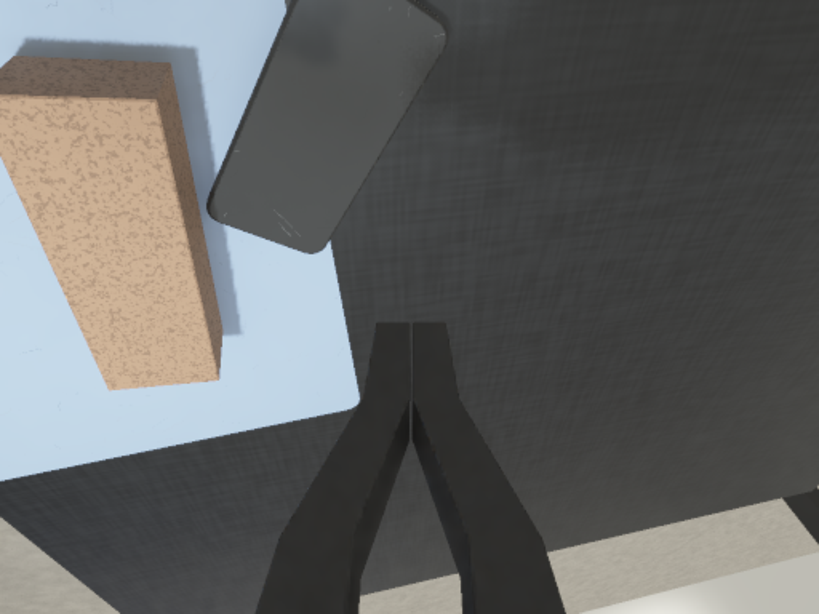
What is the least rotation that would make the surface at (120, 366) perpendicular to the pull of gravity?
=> Around 0 degrees.
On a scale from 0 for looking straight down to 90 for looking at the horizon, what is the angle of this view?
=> Around 45 degrees.
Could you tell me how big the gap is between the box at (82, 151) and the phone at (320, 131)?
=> Around 0.5 cm.
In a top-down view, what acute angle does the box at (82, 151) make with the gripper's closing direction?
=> Around 84 degrees.
